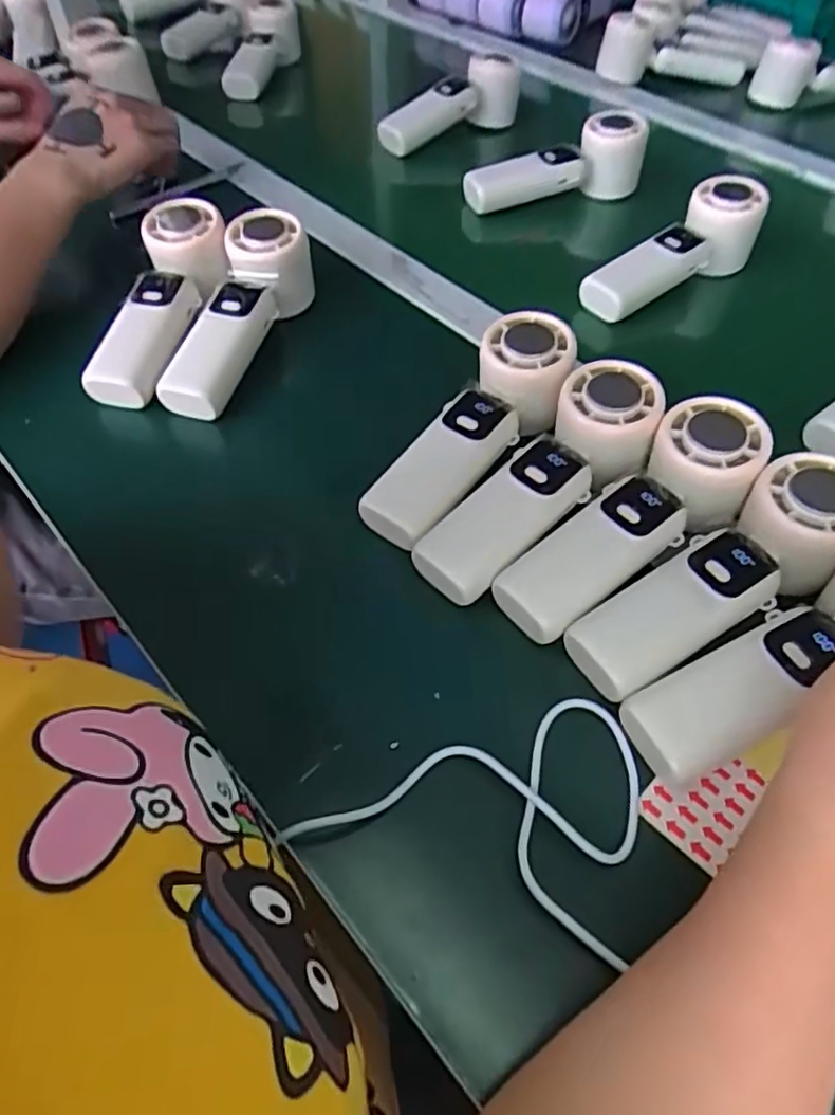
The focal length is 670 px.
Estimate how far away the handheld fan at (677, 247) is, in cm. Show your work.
Edges: (602, 320), (765, 185)
Actual span ≈ 16.6 cm
Apparent span = √((765 − 602)² + (320 − 185)²) = 212 px
Depth = focal length × actual span / apparent span = 670 × 16.6 / 212 = 52.5 cm
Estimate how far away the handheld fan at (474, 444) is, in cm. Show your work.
Edges: (563, 322), (394, 546)
Actual span ≈ 16.3 cm
Apparent span = √((563 − 394)² + (546 − 322)²) = 281 px
Depth = focal length × actual span / apparent span = 670 × 16.3 / 281 = 38.9 cm
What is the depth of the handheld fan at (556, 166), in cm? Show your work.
Edges: (466, 173), (645, 152)
Actual span ≈ 16.6 cm
Apparent span = √((645 − 466)² + (173 − 152)²) = 180 px
Depth = focal length × actual span / apparent span = 670 × 16.6 / 180 = 61.8 cm
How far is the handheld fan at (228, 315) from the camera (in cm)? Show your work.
Edges: (290, 213), (198, 420)
Actual span ≈ 15.4 cm
Apparent span = √((290 − 198)² + (420 − 213)²) = 227 px
Depth = focal length × actual span / apparent span = 670 × 15.4 / 227 = 45.5 cm
